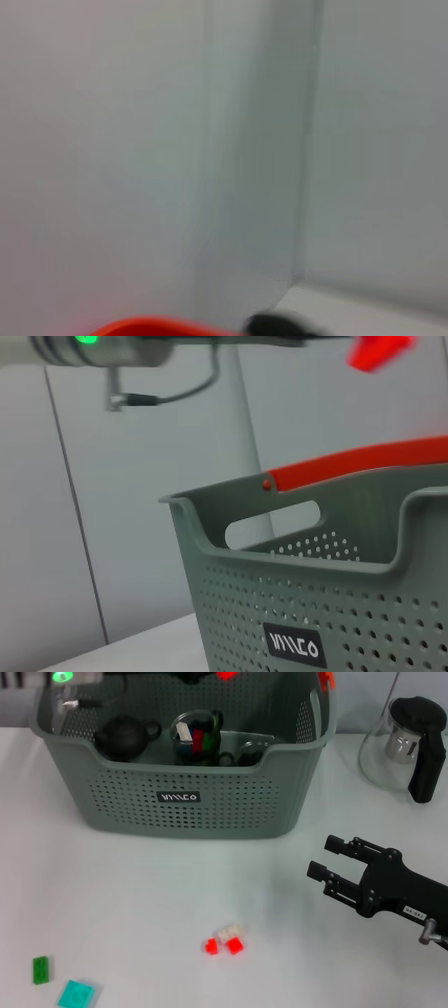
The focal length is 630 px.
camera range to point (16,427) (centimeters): 80.8
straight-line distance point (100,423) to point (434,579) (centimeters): 63.9
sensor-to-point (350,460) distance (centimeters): 62.2
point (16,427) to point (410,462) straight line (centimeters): 49.1
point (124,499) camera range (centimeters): 87.3
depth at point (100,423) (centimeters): 85.4
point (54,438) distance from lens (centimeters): 82.8
